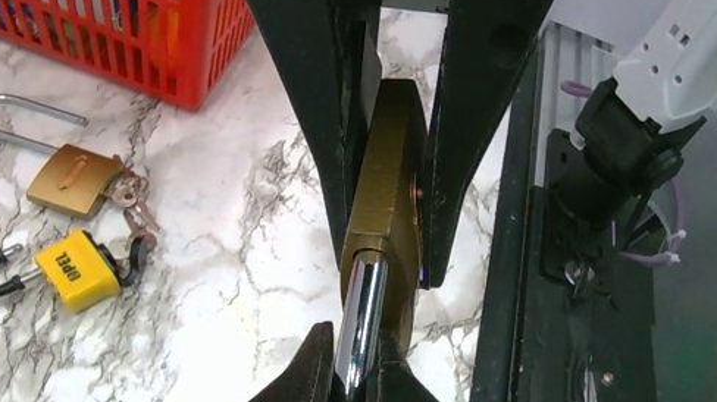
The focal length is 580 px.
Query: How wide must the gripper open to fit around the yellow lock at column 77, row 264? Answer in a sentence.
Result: I'd say 3.9 cm.
